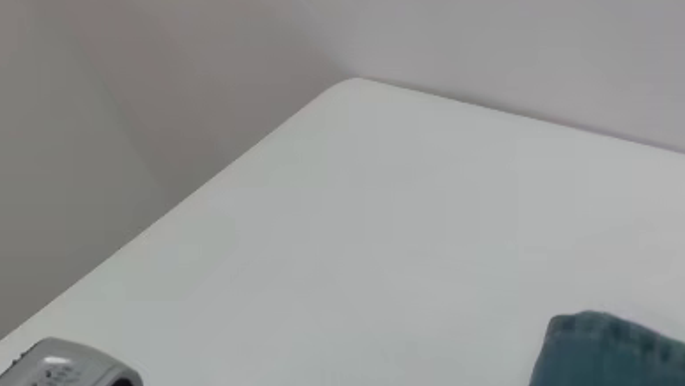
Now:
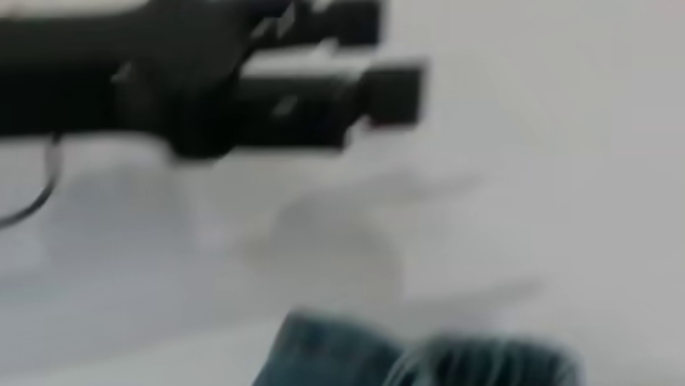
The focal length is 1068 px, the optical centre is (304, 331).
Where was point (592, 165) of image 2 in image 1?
[558, 268]
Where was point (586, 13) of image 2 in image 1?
[526, 171]
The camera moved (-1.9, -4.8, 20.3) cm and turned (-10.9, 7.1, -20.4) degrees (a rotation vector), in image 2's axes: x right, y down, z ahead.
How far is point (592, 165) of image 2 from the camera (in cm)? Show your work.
Same point in image 1: (558, 268)
Lens distortion: small
Corrected for the turn = (558, 268) rotated by (10.9, -7.1, 20.4) degrees = (470, 138)
Parallax in x = 470 - 592 = -122 px
Pixels from centre = 470 - 304 = 166 px
Depth = (focal length * move right - pixels from centre * move ahead) / parallax = (1068 * (-1.9) - 166 * 20.3) / (-122) = (-2029.2 - 3369.8) / (-122) = -5399 / (-122) = 44.3 cm
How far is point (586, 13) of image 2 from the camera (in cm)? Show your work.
Same point in image 1: (526, 171)
Lens distortion: small
Corrected for the turn = (526, 171) rotated by (10.9, -7.1, 20.4) degrees = (478, 32)
Parallax in x = 478 - 586 = -108 px
Pixels from centre = 478 - 304 = 174 px
Depth = (focal length * move right - pixels from centre * move ahead) / parallax = (1068 * (-1.9) - 174 * 20.3) / (-108) = (-2029.2 - 3532.2) / (-108) = -5561.4 / (-108) = 51.5 cm
